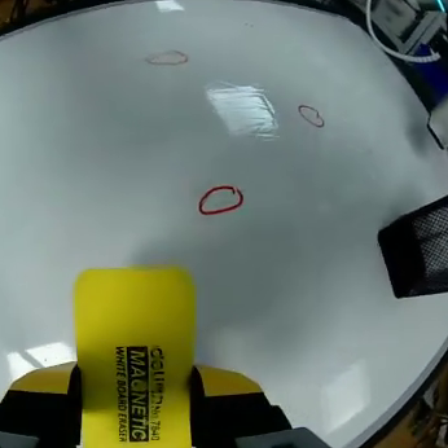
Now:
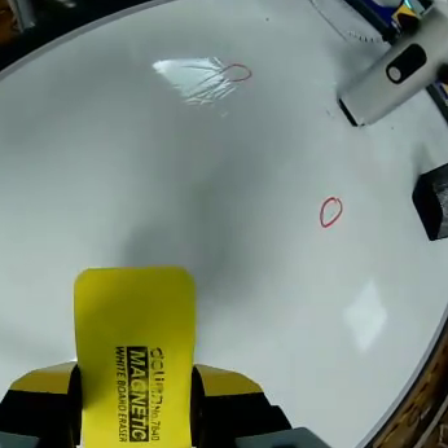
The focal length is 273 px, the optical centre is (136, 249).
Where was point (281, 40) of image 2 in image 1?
[250, 43]
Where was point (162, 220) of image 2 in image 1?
[26, 163]
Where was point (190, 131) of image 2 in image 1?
[89, 99]
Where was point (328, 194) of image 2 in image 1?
[224, 182]
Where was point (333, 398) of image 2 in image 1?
hidden
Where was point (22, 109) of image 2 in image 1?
out of view
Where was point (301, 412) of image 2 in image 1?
hidden
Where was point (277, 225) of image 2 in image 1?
[134, 193]
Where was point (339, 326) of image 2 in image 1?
hidden
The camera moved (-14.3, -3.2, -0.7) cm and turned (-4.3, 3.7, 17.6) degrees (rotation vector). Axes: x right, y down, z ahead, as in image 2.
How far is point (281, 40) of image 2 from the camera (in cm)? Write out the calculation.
In image 1: (250, 43)
Lens distortion: too large to triangulate
Depth ≈ 22.8 cm
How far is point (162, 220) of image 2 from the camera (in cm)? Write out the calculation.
In image 1: (26, 163)
Lens distortion: too large to triangulate
Depth ≈ 20.0 cm
